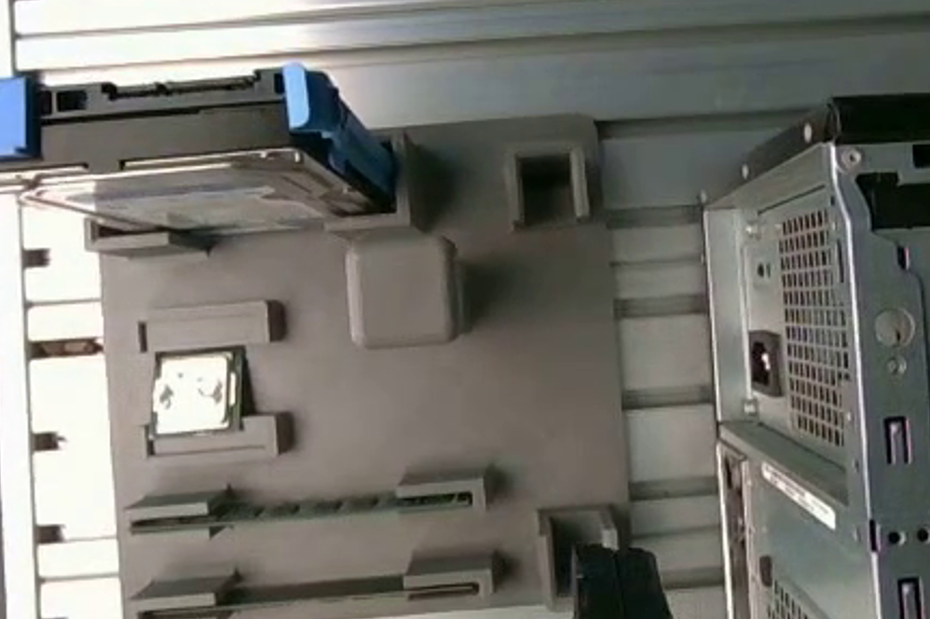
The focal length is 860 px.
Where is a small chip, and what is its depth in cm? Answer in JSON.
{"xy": [197, 389], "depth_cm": 35.3}
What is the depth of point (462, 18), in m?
0.38
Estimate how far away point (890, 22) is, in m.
0.38
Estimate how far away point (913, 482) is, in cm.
20.1
